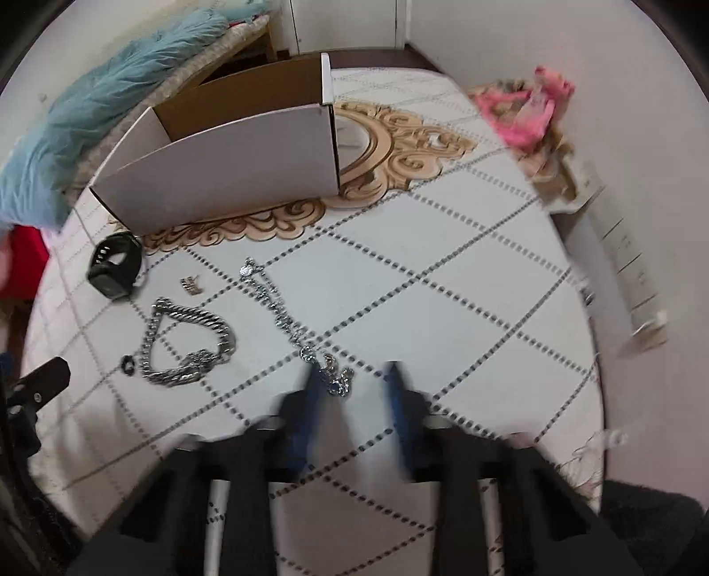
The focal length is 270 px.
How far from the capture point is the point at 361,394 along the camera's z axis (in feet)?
0.415

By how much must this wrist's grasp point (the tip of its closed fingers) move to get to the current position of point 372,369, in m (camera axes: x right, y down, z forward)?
(0.008, -0.003, 0.002)

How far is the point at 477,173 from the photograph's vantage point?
0.609ft

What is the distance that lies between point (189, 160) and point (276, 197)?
66 millimetres

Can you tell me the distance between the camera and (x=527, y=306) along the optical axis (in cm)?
13.9

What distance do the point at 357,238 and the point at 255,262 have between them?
0.210 ft

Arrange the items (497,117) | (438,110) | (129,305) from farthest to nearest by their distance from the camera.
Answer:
(497,117), (438,110), (129,305)

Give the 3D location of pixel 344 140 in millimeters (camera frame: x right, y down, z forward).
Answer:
(-6, -138, 206)

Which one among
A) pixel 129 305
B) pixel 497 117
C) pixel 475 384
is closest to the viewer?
pixel 475 384

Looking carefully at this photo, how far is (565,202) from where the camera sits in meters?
0.481

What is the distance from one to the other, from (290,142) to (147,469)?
8.41 inches

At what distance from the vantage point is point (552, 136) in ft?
1.558

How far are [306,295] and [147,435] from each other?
13.5 cm

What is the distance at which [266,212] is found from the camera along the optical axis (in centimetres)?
17.5

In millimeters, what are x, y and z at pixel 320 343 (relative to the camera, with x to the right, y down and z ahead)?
(-16, 21, 138)

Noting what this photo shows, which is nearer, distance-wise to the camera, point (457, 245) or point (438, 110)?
point (457, 245)

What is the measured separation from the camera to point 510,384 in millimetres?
123

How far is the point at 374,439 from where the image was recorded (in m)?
0.117

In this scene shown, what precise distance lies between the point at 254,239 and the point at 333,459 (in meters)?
0.138

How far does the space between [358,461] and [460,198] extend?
0.579 feet

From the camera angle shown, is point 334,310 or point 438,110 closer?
point 334,310

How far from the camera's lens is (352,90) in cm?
25.4

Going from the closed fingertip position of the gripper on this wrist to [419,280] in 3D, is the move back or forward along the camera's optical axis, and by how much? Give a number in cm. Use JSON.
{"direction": "forward", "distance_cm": 2.0}

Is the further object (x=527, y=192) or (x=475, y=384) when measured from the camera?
(x=527, y=192)

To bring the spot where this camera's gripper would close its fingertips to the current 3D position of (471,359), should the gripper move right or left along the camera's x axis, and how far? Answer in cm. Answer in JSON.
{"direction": "right", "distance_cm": 6.0}

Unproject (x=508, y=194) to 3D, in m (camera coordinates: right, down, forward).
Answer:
(0.121, -0.083, 0.176)

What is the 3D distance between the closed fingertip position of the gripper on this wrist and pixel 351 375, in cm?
0.2
